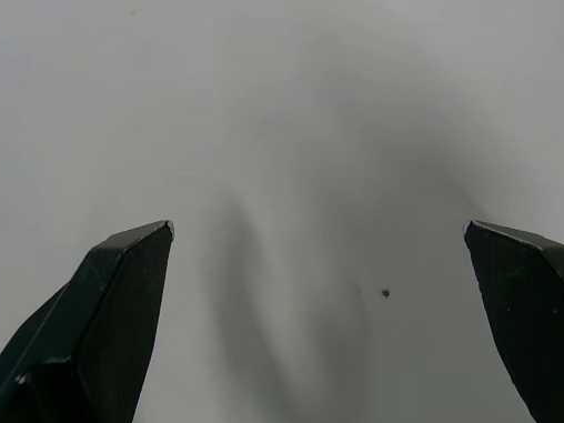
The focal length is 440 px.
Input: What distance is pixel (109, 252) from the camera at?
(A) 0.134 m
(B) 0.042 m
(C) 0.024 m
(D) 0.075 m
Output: (D)
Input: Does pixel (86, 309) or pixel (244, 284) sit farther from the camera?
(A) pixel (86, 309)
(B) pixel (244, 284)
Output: (B)
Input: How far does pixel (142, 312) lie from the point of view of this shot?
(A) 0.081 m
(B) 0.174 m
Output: (A)
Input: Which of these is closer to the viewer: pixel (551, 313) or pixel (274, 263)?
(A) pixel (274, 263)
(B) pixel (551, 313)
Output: (B)
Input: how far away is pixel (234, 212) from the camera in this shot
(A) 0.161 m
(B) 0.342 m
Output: (A)
